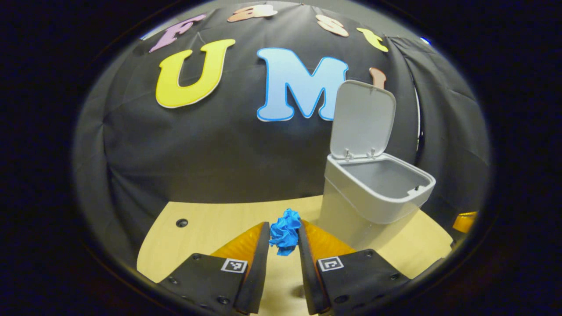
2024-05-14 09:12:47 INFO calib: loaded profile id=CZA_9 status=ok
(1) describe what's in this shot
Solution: A gripper holds a crumpled blue item over a light wooden table with a grey bin on it, in front of a dark curtain with colourful letters.
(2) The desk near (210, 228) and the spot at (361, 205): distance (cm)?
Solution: about 47.1 cm
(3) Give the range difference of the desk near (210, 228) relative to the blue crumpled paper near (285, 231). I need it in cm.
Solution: about 27.3 cm
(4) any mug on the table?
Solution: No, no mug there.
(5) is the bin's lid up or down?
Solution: The bin's lid is up.
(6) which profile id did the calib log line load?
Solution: It loaded profile id CZA_9.
